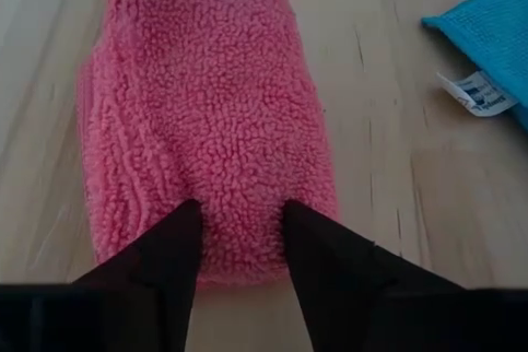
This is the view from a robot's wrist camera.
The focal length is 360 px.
<question>Turning the picture 90 degrees clockwise into portrait, which half would hold the blue towel located at (x=503, y=25), the bottom or top?</question>
<answer>Bottom.</answer>
<question>Going by the picture, should the blue towel located at (x=503, y=25) be shifted left or right to make it more off-centre?</question>
<answer>Right.</answer>
